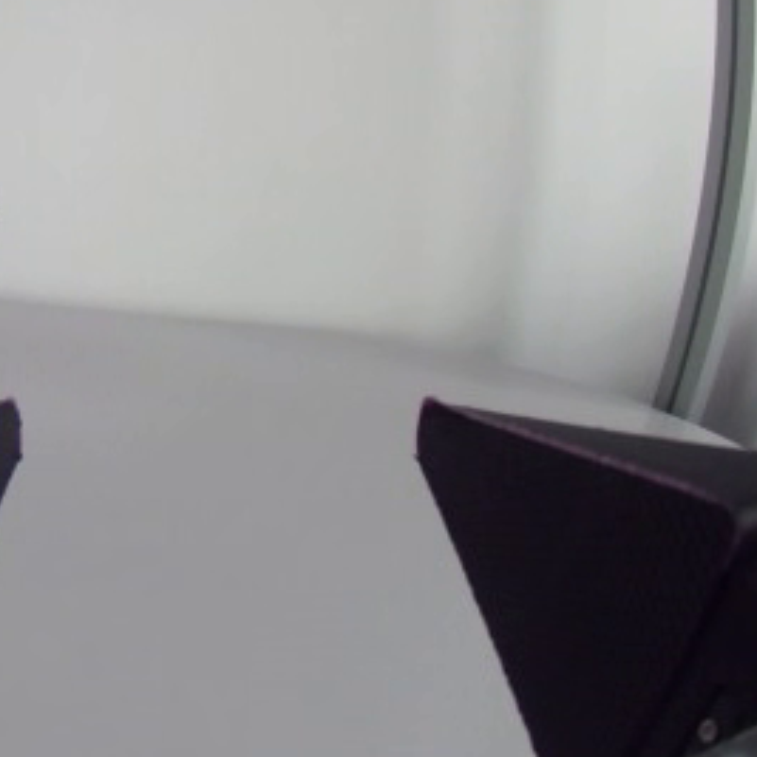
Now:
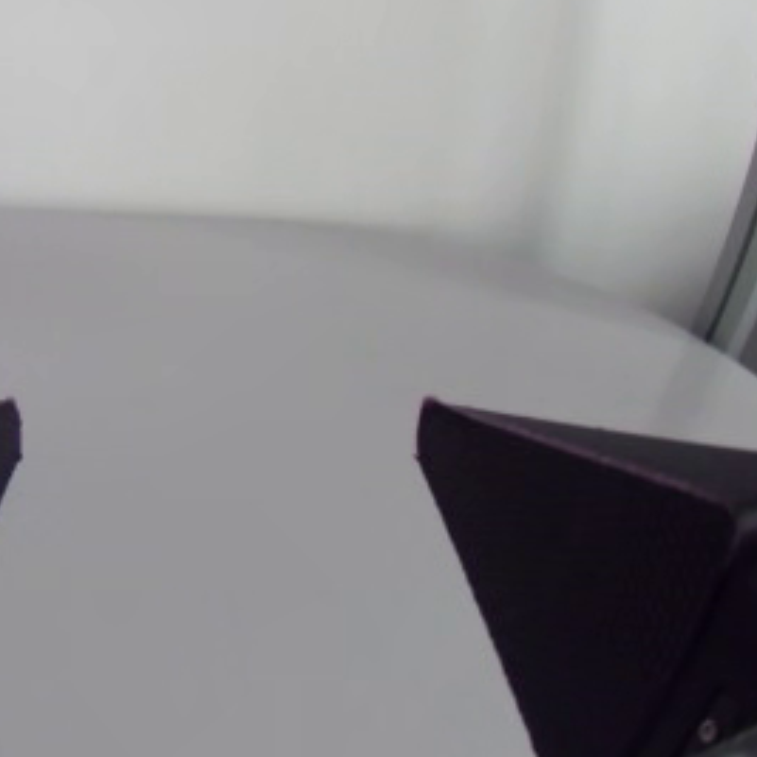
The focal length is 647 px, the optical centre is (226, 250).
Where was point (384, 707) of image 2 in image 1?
[366, 683]
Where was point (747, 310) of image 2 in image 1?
[702, 374]
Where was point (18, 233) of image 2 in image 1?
[11, 317]
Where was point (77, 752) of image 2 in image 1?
[49, 713]
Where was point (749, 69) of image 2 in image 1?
[693, 168]
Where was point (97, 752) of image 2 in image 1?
[70, 714]
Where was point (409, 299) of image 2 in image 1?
[377, 379]
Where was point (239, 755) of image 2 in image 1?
[219, 722]
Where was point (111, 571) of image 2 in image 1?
[93, 563]
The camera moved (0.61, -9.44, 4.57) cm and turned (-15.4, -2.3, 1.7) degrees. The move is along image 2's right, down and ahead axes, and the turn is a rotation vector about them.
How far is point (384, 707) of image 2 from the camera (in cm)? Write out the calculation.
In image 1: (366, 683)
Lens distortion: too large to triangulate
Depth ≈ 25.6 cm
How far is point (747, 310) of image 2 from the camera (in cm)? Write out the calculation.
In image 1: (702, 374)
Lens distortion: too large to triangulate
Depth ≈ 52.0 cm
